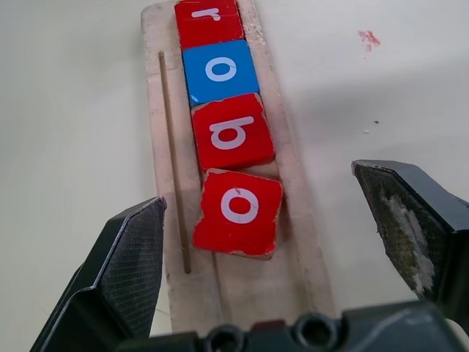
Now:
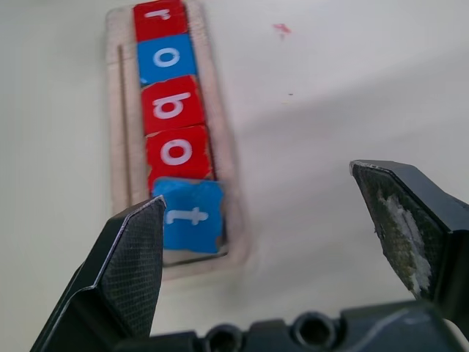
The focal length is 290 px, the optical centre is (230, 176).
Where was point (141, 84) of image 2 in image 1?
[191, 103]
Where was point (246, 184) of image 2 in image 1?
[326, 233]
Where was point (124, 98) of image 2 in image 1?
[170, 120]
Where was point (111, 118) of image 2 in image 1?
[155, 146]
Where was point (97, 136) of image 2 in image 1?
[138, 169]
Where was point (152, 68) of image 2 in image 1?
[203, 83]
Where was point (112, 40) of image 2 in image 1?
[150, 45]
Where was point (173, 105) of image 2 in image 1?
[233, 132]
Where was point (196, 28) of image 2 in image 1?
[253, 32]
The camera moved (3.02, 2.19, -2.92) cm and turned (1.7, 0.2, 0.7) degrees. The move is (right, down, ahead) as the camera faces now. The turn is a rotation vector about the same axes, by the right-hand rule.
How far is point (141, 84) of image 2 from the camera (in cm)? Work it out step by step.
Match in image 1: (191, 103)
Lens distortion: small
Corrected for the turn = (191, 103) rotated by (-1.7, -0.2, -0.7) degrees = (189, 113)
Parallax in x = 189 − 141 = 48 px
Pixels from centre = 189 − 230 = -41 px
Depth = (focal length × move right − pixels from centre × move ahead) / parallax = (290 × 3.02 − (-41) × (-2.92)) / 48 = (875.8 − 119.72) / 48 = 756.08 / 48 = 15.8 cm
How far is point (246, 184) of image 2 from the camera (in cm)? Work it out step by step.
Match in image 1: (326, 233)
Lens distortion: small
Corrected for the turn = (326, 233) rotated by (-1.7, -0.2, -0.7) degrees = (326, 241)
Parallax in x = 326 − 246 = 80 px
Pixels from centre = 326 − 230 = 96 px
Depth = (focal length × move right − pixels from centre × move ahead) / parallax = (290 × 3.02 − 96 × (-2.92)) / 80 = (875.8 − (-280.32)) / 80 = 1156.12 / 80 = 14.5 cm
